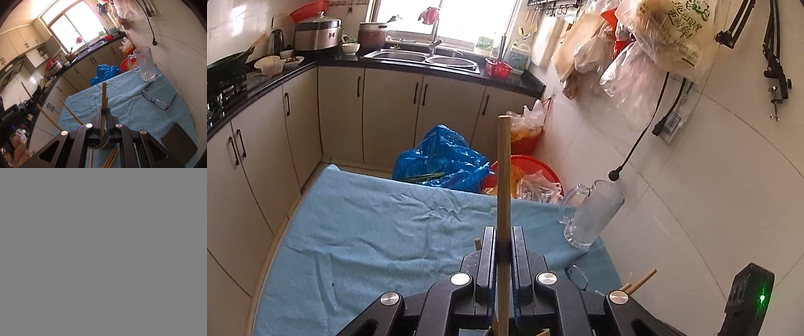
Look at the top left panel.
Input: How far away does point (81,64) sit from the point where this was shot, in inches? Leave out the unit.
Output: 53.7
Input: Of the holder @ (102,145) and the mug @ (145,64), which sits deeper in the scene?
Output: mug
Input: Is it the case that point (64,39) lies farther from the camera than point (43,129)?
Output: Yes.
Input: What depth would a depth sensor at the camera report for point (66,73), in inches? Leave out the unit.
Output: 58.6
